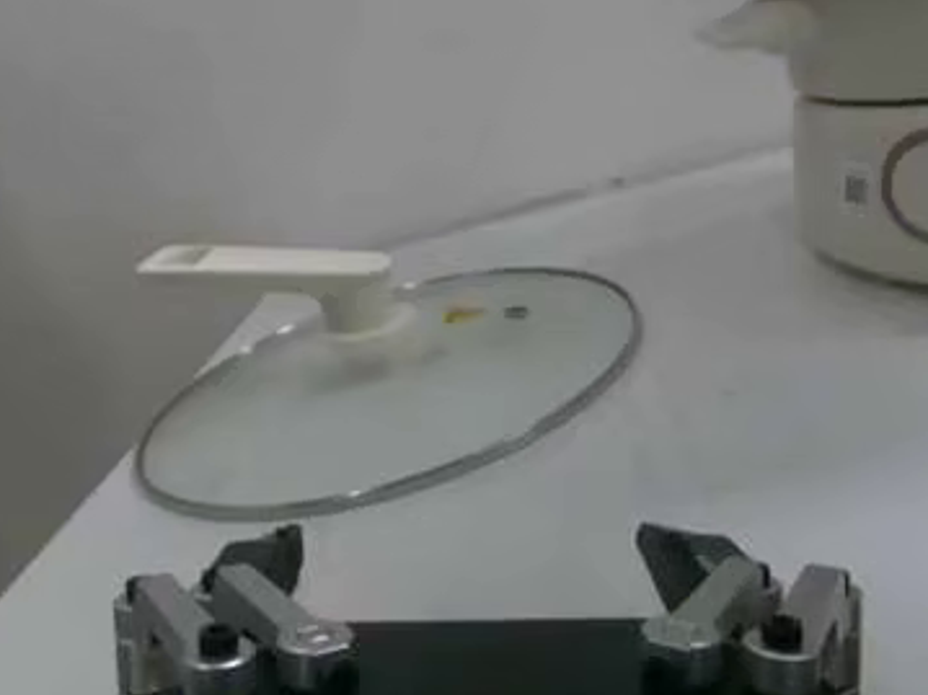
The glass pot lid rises 46 mm from the work surface.
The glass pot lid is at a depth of 449 mm.
